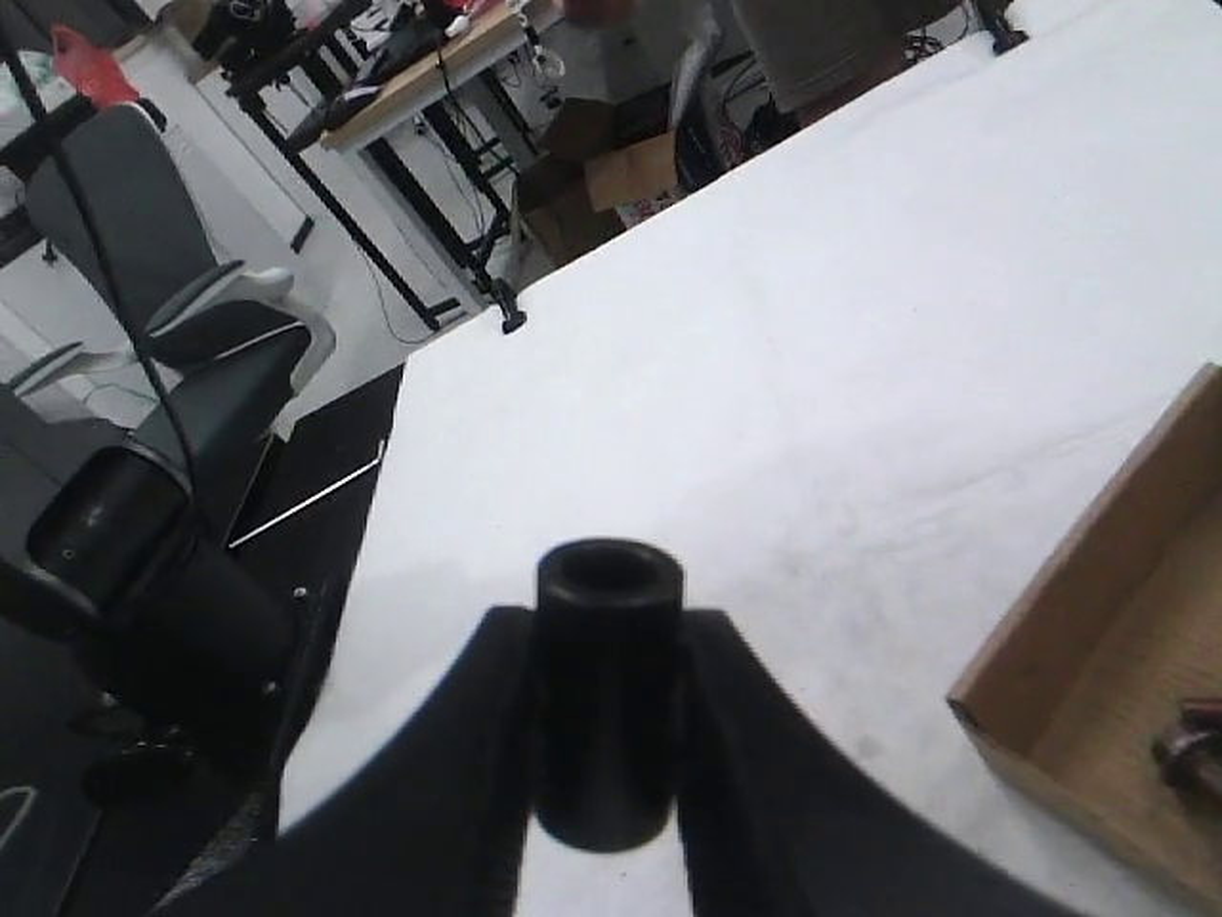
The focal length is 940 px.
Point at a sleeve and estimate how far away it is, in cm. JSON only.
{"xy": [608, 698], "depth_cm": 10.3}
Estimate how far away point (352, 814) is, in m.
0.073
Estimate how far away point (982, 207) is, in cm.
52.5
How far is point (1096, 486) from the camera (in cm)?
36.2
